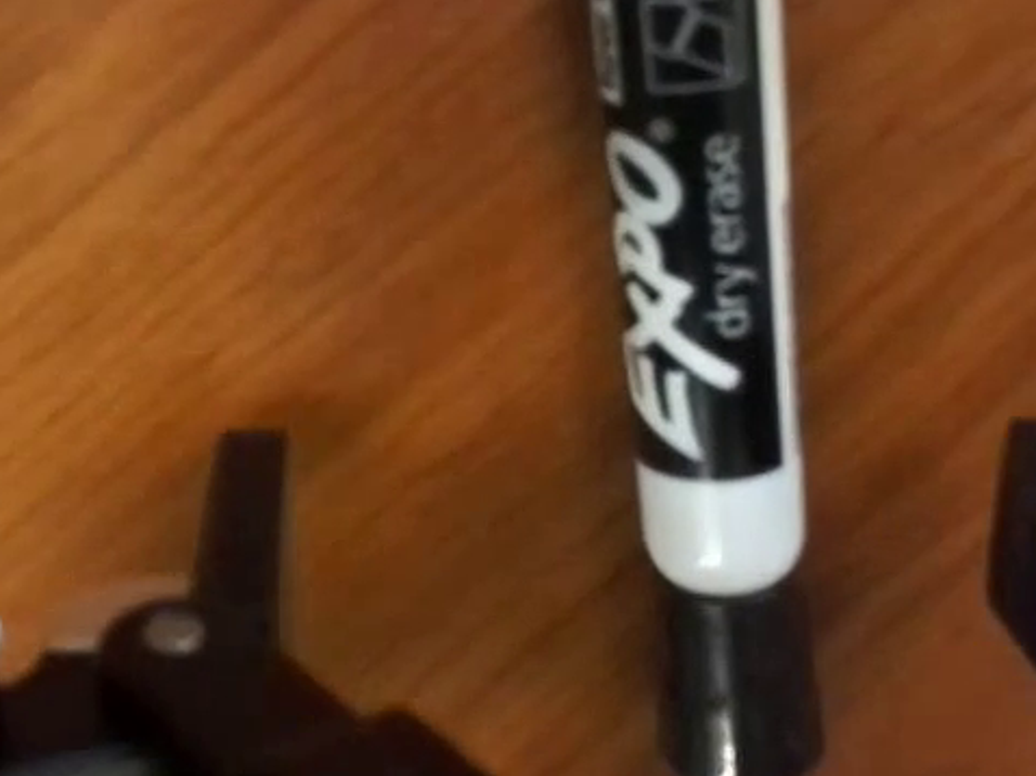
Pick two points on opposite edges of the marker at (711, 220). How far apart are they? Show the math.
Real span ≈ 1.6 cm
Edge pixels: (611, 225), (791, 217)
Span in pixels = √((791 - 611)² + (225 - 217)²) = 180 px
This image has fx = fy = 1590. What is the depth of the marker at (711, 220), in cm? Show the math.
Depth = focal length · real span / span in pixels = 1590 · 1.6 / 180 = 14.1 cm
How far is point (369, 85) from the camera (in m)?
0.154
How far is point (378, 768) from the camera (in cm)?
9.6
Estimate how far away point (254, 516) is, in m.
0.140
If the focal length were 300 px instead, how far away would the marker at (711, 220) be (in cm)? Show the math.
Depth = focal length · real span / span in pixels = 300 · 1.6 / 180 = 2.7 cm
